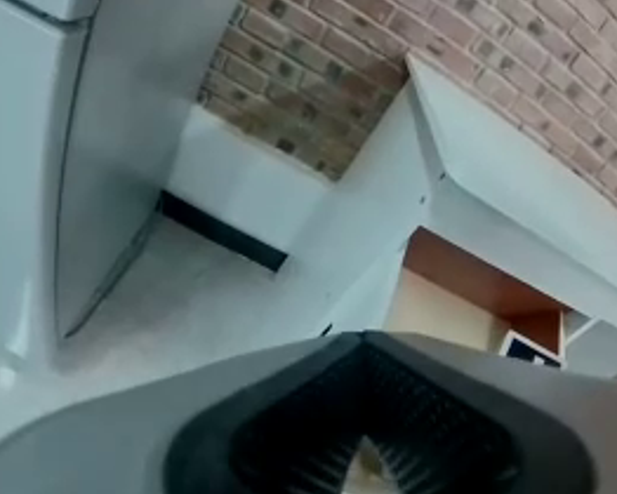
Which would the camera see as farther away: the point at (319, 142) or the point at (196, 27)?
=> point at (319, 142)
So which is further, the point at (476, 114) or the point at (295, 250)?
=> point at (295, 250)
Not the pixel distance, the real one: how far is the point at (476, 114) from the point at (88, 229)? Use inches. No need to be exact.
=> 28
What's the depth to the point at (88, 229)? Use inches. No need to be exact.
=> 22
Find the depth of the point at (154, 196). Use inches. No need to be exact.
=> 36
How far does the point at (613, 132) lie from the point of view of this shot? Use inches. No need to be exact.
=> 29
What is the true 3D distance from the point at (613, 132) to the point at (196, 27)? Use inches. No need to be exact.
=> 42
